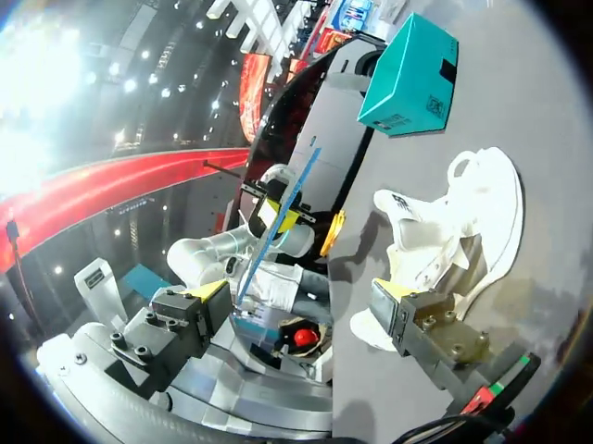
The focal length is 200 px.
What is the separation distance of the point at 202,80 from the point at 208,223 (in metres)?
4.281

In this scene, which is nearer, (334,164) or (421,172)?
(421,172)

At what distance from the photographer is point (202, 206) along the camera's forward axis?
5.323 meters

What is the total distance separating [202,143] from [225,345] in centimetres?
561.1

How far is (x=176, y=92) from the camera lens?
11.962ft

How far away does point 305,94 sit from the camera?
2362 millimetres

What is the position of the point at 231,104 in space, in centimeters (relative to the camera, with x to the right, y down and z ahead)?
(-197.9, -310.6, 474.6)

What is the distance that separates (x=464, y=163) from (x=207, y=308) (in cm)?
38.4

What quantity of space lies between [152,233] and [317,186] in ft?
17.372

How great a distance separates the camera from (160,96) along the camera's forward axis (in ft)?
10.856

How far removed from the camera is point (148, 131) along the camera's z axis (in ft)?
11.481

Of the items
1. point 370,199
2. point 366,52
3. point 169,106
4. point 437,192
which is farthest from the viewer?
point 169,106

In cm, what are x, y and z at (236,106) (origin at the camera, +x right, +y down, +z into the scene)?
(-182.1, -302.8, 482.1)

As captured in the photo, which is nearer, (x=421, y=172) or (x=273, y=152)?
(x=421, y=172)

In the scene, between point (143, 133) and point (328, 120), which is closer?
point (328, 120)

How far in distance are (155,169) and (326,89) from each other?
14.901 ft

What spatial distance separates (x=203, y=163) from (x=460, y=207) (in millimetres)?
5796

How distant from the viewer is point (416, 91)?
29.1 cm

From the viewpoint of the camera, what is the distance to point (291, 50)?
13.922 ft

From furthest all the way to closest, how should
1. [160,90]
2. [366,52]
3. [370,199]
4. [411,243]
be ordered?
[160,90] > [366,52] > [370,199] > [411,243]

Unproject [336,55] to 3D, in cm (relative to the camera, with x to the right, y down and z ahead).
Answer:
(50.2, -218.4, 205.7)

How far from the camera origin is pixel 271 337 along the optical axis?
74.79 inches

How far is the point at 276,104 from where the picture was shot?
240.1 cm
